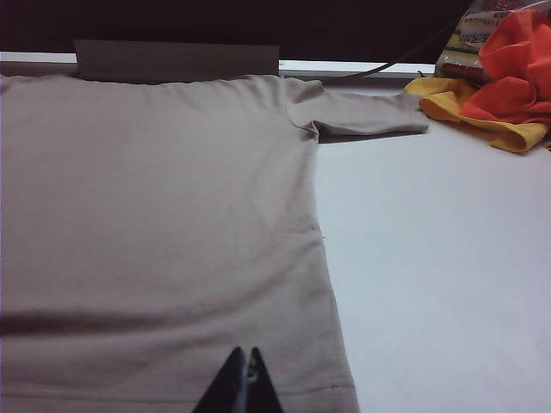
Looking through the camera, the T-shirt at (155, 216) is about 0.367 m away.
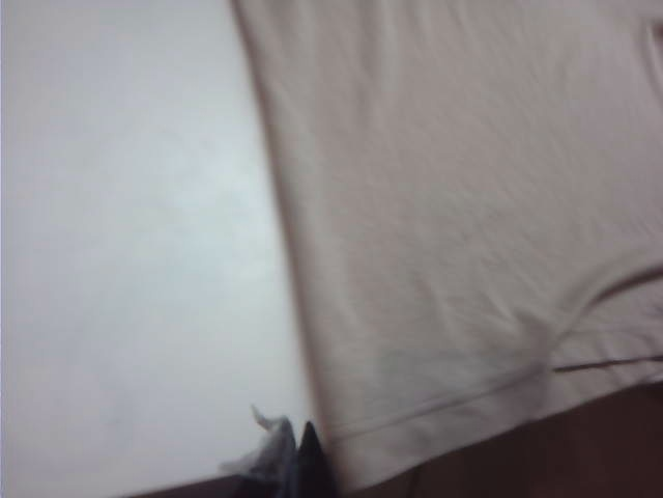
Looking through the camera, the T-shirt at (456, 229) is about 0.291 m away.
